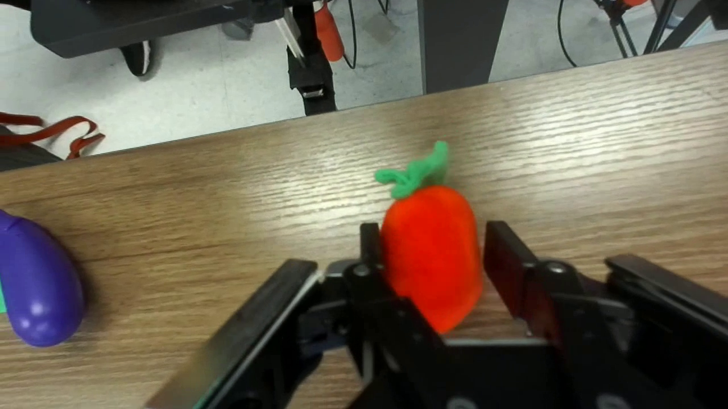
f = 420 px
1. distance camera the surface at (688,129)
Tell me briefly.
18.5 cm.
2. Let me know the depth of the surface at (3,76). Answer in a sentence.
It's about 149.8 cm away.
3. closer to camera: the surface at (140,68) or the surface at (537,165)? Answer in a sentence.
The surface at (537,165) is closer to the camera.
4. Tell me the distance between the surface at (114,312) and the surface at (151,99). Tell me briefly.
About 135.6 cm, straight-line.
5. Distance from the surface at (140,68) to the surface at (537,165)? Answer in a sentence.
I get 150.0 cm.
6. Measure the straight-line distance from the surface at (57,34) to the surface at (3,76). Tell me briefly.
Around 171.0 cm.
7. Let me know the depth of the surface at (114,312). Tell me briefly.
21.9 cm or so.
